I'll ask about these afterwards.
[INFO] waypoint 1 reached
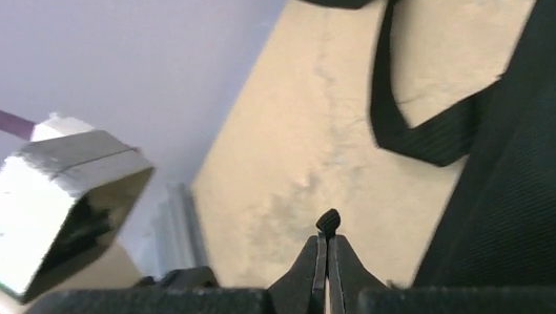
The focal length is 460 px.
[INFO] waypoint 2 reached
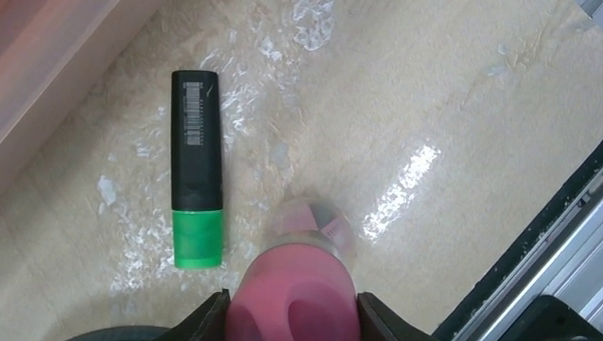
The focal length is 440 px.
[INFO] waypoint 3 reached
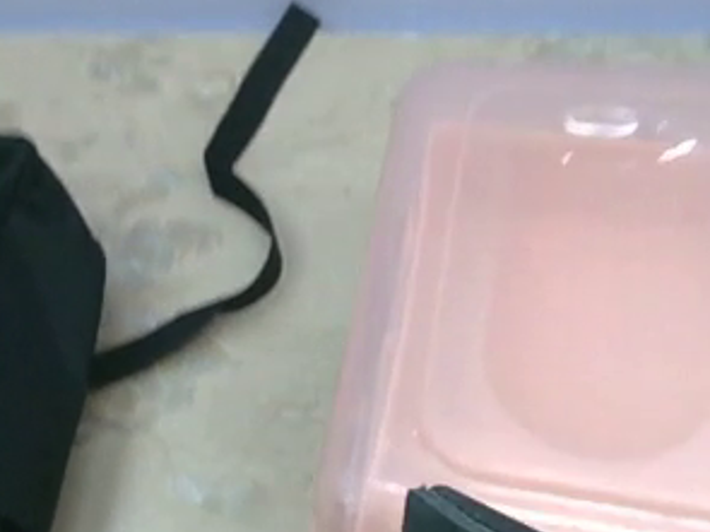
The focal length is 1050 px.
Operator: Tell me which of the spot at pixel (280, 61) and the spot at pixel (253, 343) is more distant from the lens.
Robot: It's the spot at pixel (280, 61).
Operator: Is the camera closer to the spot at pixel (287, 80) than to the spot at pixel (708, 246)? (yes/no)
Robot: no
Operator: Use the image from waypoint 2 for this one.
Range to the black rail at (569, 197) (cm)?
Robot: 26.2cm or so.
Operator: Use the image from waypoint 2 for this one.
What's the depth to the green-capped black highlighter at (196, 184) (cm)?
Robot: The camera is 22.8cm from the green-capped black highlighter at (196, 184).
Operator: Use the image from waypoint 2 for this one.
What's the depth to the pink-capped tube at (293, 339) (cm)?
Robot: Estimated at 12.1cm.
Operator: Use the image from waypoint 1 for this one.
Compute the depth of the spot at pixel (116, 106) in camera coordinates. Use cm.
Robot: Estimated at 50.0cm.
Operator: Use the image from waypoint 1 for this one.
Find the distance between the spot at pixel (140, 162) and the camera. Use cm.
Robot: Maybe 16.7cm.
